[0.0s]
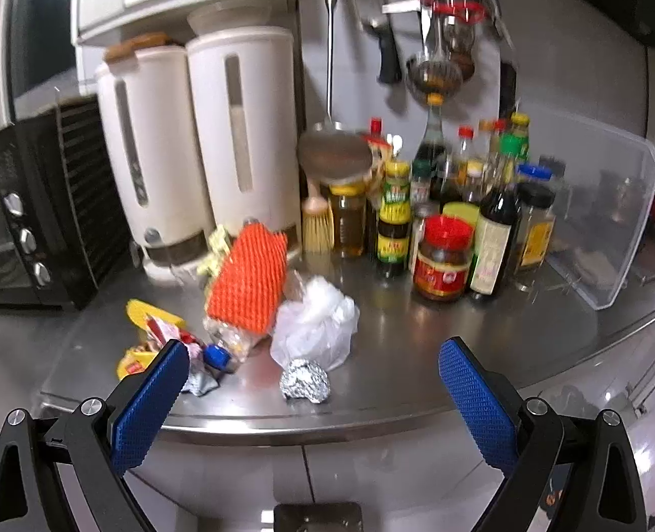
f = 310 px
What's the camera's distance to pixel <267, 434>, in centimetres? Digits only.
27.7
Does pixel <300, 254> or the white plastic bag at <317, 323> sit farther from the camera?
pixel <300, 254>
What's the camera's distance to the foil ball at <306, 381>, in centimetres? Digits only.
29.7
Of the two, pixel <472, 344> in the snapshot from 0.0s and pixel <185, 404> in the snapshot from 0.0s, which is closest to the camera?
pixel <185, 404> in the snapshot from 0.0s
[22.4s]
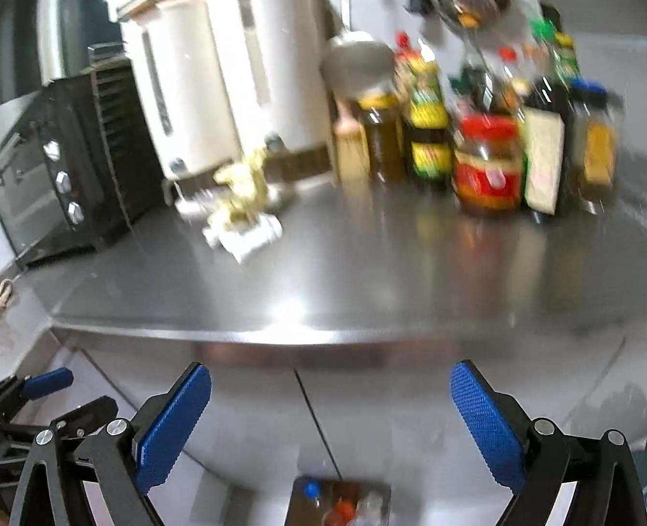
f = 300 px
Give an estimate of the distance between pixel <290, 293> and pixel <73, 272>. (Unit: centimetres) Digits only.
46.2
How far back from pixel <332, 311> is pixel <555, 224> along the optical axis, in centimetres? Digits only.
5.6
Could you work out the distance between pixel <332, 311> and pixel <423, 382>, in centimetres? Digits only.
11.3
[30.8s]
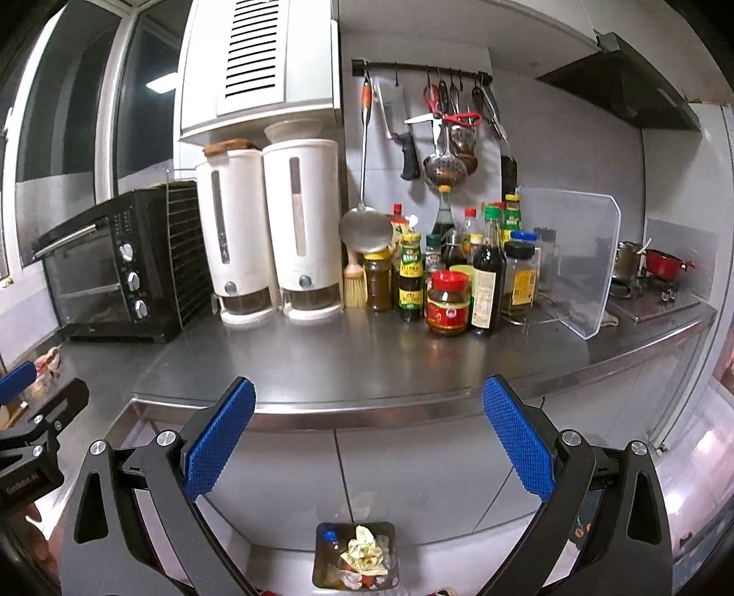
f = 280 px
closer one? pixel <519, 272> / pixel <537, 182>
pixel <519, 272>
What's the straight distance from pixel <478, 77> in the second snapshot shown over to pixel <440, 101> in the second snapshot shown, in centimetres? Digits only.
13.2
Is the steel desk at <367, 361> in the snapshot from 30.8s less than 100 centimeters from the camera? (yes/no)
Yes.
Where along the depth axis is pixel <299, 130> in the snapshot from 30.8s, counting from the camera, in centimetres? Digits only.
49.2
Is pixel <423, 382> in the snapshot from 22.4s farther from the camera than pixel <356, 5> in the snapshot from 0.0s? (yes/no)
No.
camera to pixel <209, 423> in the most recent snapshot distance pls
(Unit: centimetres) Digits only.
7.4
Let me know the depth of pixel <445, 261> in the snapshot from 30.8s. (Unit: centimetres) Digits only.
62.0
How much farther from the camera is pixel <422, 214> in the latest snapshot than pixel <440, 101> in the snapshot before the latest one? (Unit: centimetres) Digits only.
40.5
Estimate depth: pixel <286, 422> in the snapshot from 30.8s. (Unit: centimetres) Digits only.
35.4
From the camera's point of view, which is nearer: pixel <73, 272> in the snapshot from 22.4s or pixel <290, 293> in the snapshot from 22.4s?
pixel <290, 293> in the snapshot from 22.4s
